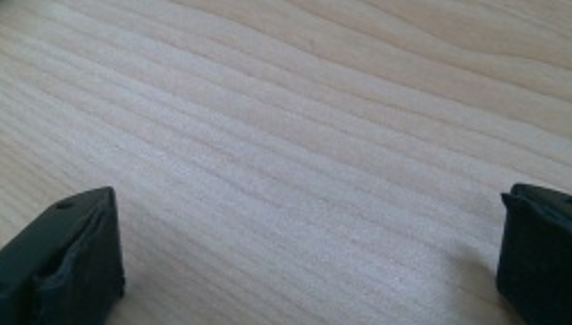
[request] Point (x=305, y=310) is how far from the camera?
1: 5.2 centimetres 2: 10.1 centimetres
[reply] 2
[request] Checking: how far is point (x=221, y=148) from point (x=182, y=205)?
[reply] 1.7 centimetres.
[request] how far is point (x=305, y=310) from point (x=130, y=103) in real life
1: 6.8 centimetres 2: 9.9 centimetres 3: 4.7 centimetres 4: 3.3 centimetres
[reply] 1
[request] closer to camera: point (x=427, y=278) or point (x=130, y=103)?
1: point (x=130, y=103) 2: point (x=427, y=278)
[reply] 2
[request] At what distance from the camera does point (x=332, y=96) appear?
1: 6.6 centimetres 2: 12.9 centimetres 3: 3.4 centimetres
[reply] 2
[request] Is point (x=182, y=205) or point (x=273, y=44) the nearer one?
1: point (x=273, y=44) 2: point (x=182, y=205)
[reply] 2
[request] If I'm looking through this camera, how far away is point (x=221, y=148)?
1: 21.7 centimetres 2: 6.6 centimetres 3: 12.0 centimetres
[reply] 3
